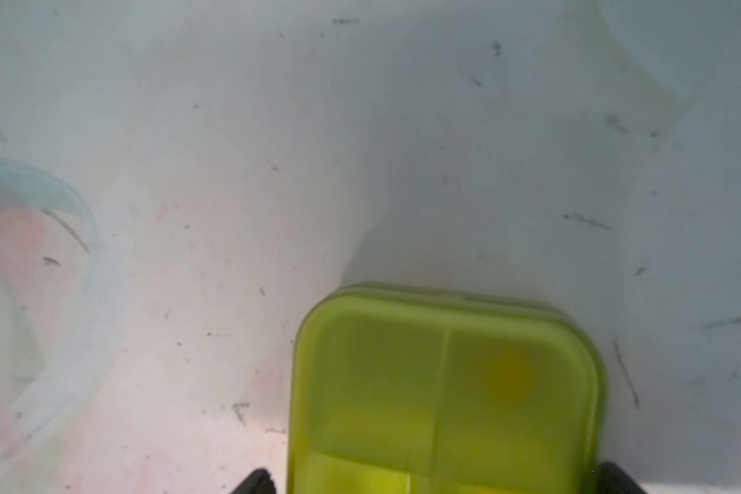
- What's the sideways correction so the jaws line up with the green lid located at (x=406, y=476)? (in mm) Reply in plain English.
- Measured left/right from the fingertips, the green lid located at (x=406, y=476) sits 4 millimetres left.
